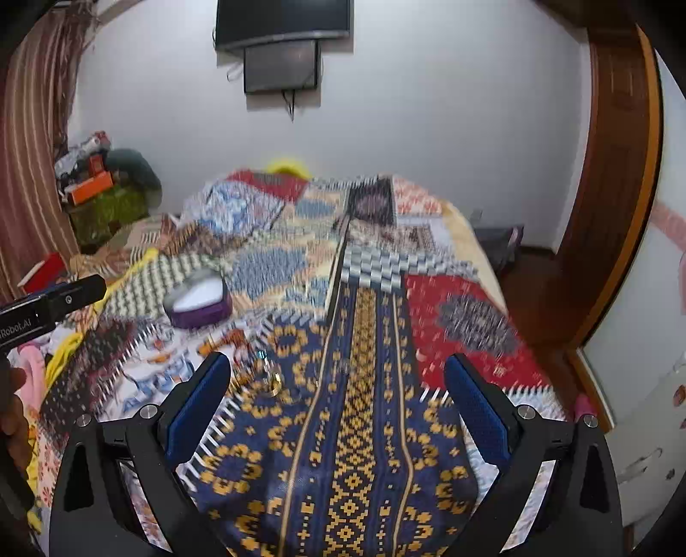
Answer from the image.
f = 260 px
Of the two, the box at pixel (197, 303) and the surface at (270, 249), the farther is the surface at (270, 249).
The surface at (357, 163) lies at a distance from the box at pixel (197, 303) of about 1.317 meters.
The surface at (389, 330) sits 0.284 meters from the camera.
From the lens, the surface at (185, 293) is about 0.343 meters away.
